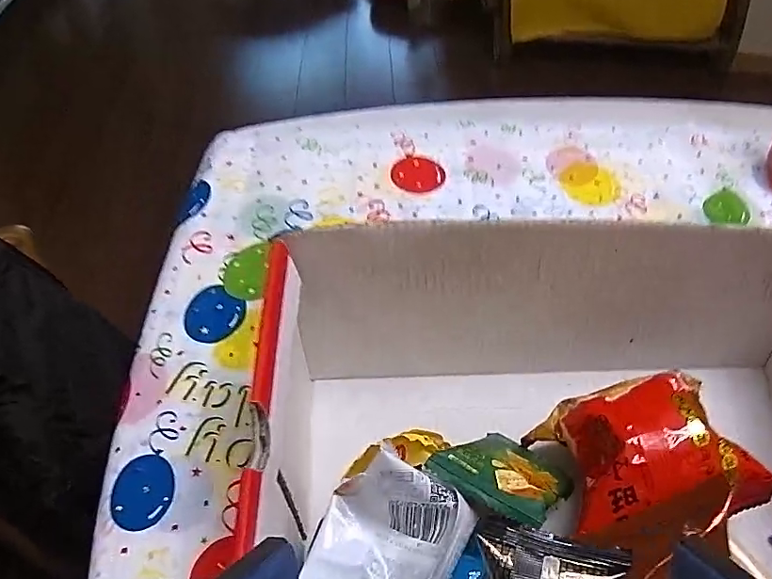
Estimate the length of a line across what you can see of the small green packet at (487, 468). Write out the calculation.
Actual size ≈ 4.7 cm
Endpoints: (455, 446), (548, 509)
Size in the image = √((548 − 455)² + (509 − 446)²) = 112 px
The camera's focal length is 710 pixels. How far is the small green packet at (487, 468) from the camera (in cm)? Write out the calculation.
Distance from the camera = focal length × actual size / size in the image = 710 × 4.7 / 112 = 29.8 cm
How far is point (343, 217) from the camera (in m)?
0.47
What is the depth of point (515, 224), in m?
0.32
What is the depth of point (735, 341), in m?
0.39
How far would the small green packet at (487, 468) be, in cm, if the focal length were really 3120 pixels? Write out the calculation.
Distance from the camera = focal length × actual size / size in the image = 3120 × 4.7 / 112 = 130.9 cm
